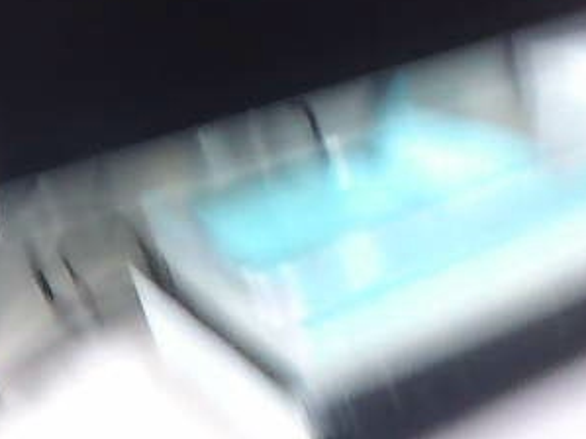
The nearer to the camera, of pixel (502, 142) and pixel (222, 259), is pixel (222, 259).
Pixel (502, 142) and pixel (459, 242) are 15.6 cm apart.
Depth comparison of pixel (30, 116) and pixel (363, 347): the farther is pixel (363, 347).
